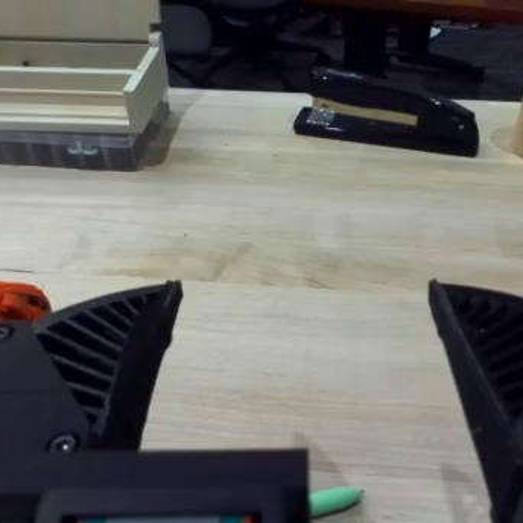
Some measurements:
the black stapler at [365, 111] real-world length ... 158 millimeters.
estimated width of the black stapler at [365, 111] ... 57 millimeters.
lens-to-black stapler at [365, 111] distance ... 549 millimeters.
